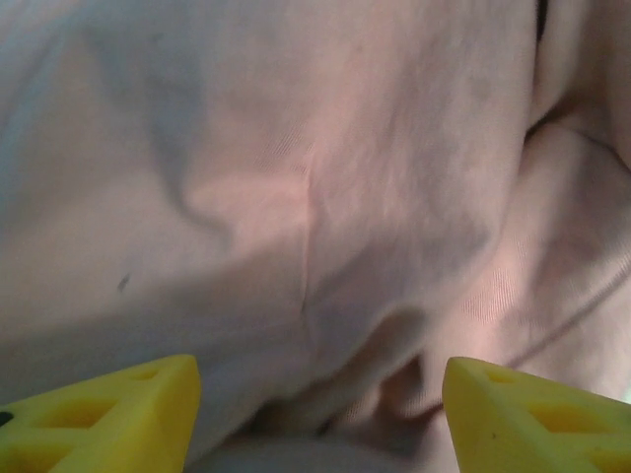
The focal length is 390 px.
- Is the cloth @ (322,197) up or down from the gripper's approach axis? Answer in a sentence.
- To aim directly at the cloth @ (322,197), the end effector must shift, in its own frame, up.
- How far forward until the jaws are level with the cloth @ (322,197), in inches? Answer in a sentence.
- Ignoring sideways offset, the cloth is ahead of the fingertips along the gripper's pointing direction by 1.5in.
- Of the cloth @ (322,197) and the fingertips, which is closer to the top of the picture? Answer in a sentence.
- The cloth @ (322,197) is nearer the top of the picture than the fingertips.
